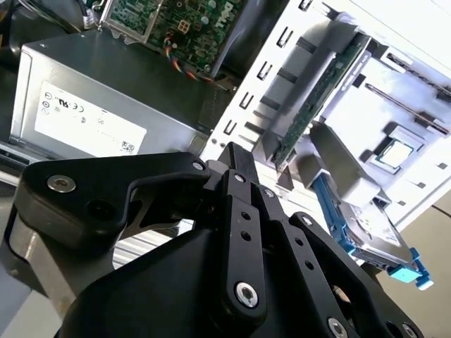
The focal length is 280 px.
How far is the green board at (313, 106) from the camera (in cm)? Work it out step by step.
Physical size ≈ 15.8 cm
Edges: (275, 163), (362, 34)
Size in pixels = √((362 - 275)² + (163 - 34)²) = 156 px
Depth = focal length · physical size / size in pixels = 280 · 15.8 / 156 = 28.4 cm
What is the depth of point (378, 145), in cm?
38.2
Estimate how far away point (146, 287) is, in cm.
6.1
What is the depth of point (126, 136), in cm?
21.7
